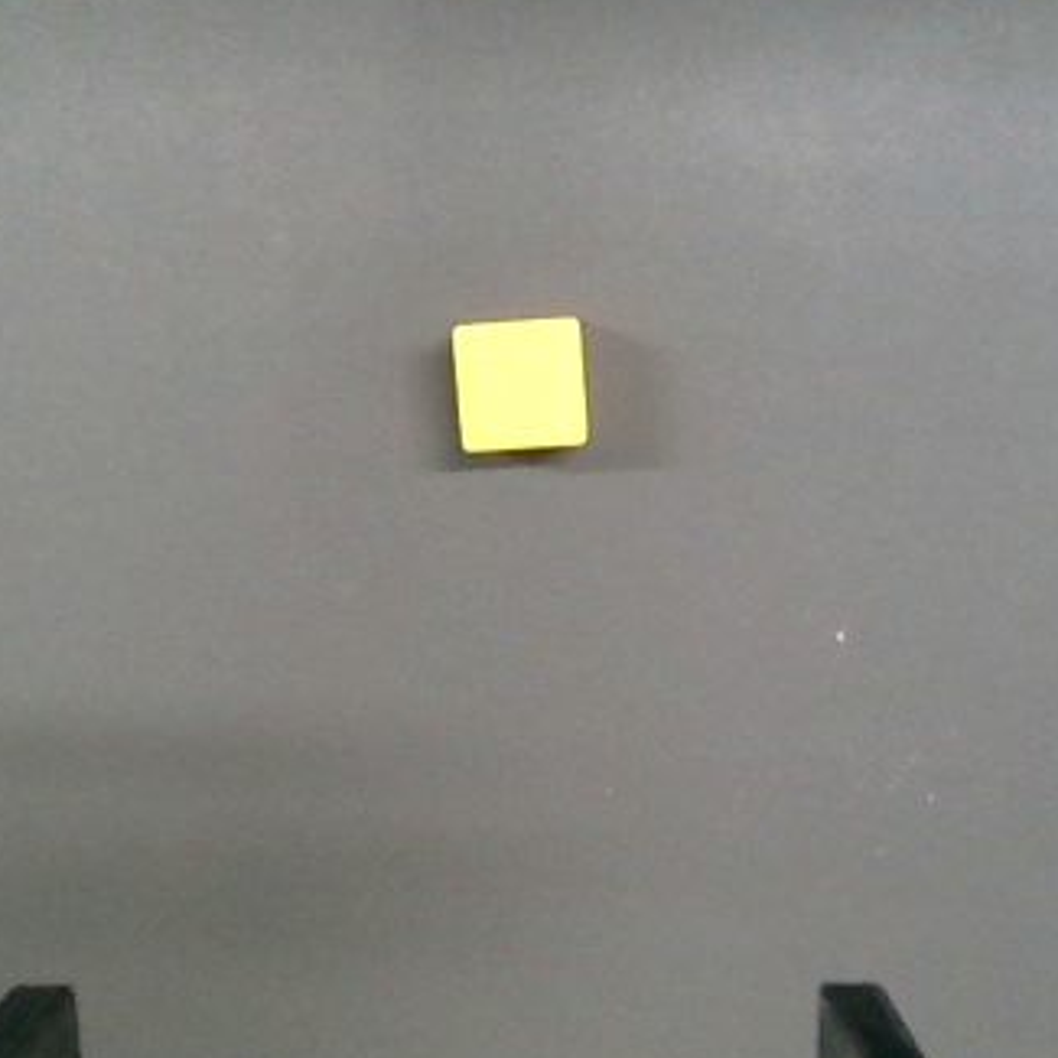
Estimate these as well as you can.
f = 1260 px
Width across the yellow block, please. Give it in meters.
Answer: ~0.050 metres
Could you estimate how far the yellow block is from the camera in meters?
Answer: ~0.493 metres
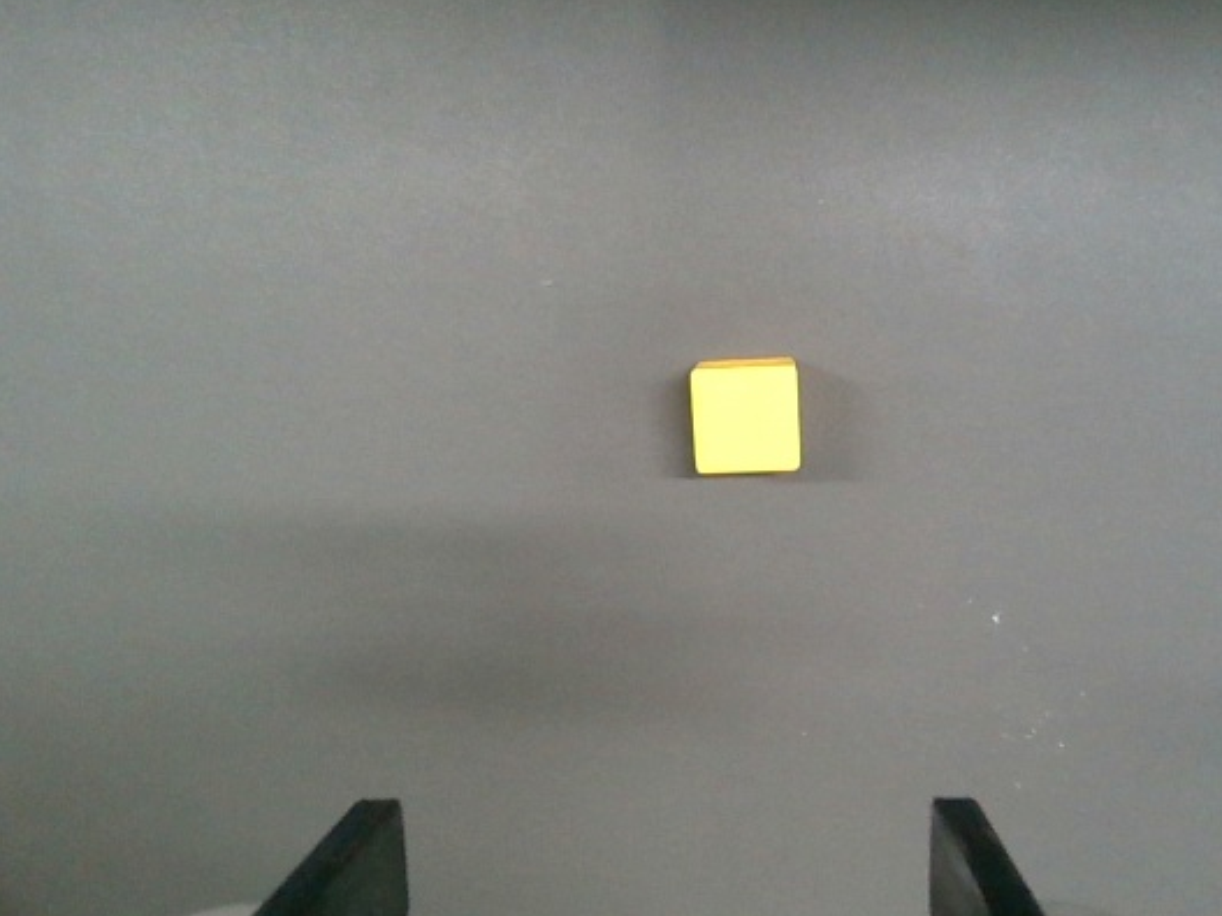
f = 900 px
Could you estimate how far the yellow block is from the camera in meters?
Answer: ~0.419 metres
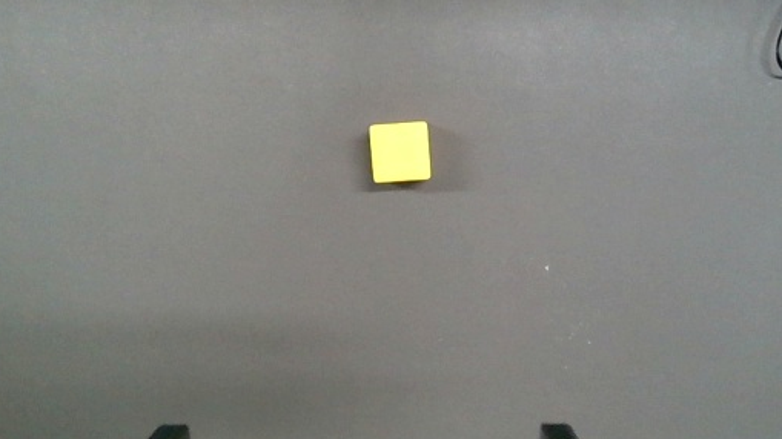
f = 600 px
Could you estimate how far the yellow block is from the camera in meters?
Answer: ~0.511 metres
